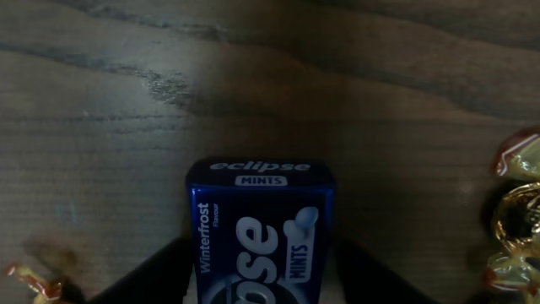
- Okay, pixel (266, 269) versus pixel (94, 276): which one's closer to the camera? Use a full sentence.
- Between pixel (94, 276) and pixel (266, 269), the nearer to the camera turns out to be pixel (266, 269).
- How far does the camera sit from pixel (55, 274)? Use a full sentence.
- The distance from the camera to pixel (55, 274) is 3.9 in.
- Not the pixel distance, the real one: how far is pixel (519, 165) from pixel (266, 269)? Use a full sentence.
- Pixel (519, 165) and pixel (266, 269) sit about 3.4 in from each other.
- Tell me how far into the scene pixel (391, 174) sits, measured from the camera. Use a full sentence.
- The distance between the lens and pixel (391, 174) is 3.6 in.
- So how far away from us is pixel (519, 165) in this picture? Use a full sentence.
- The camera depth at pixel (519, 165) is 3.5 in.
